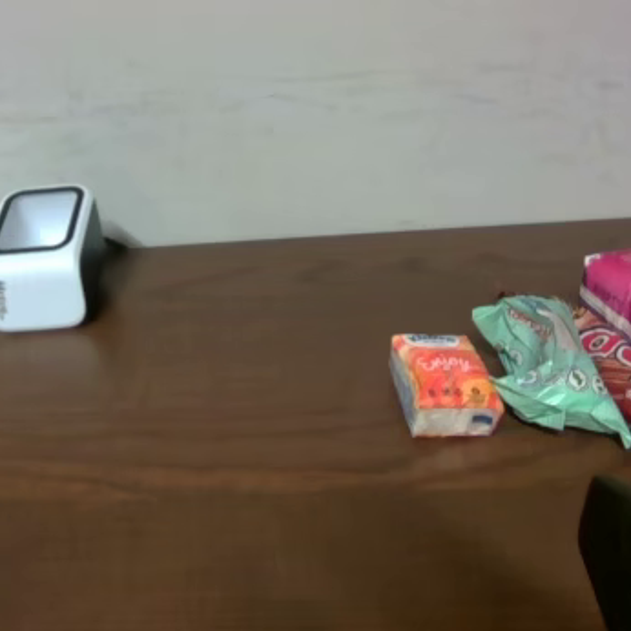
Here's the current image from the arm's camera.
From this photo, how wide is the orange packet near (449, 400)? 5.5 centimeters
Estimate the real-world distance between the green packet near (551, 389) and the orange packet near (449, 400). 5.7 centimeters
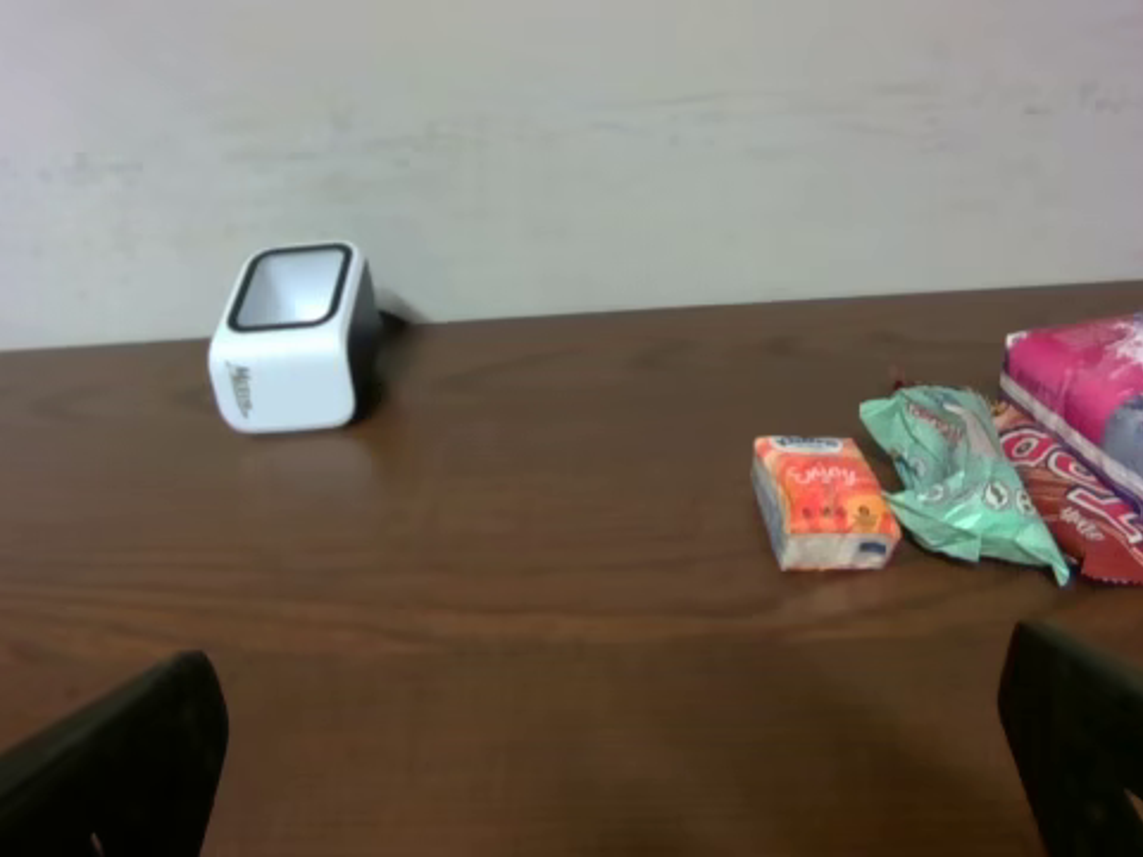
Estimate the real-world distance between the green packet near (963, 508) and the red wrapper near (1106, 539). 5.8 centimeters
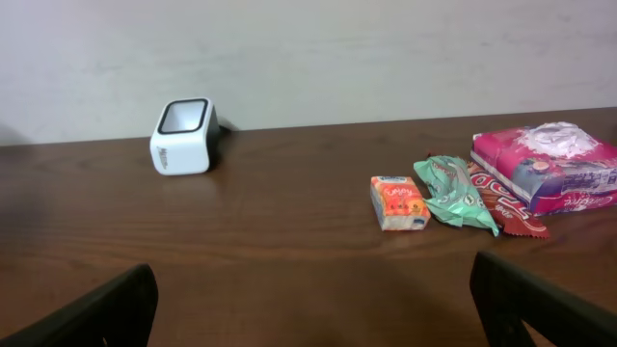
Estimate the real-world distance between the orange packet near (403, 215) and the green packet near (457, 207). 5.7 centimeters
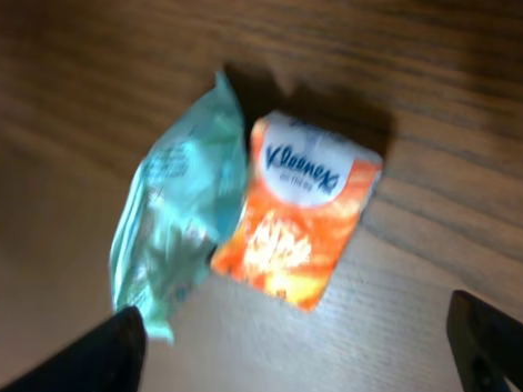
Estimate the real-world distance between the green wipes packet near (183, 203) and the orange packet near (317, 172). 5.1 centimeters
